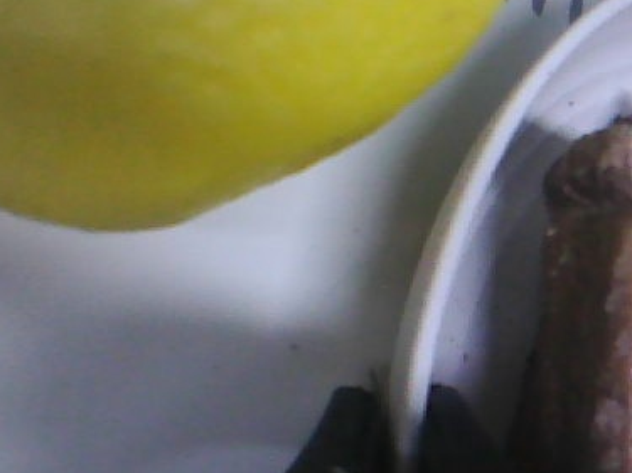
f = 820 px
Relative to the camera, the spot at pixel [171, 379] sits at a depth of 13.4 cm.
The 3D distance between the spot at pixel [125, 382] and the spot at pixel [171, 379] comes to 0.7 cm.
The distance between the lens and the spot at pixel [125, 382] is 13.0 cm.
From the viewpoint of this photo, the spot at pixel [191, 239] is 13.9 cm away.
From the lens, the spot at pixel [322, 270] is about 15.2 cm away.
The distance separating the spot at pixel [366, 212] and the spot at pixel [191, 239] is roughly 3.7 cm.
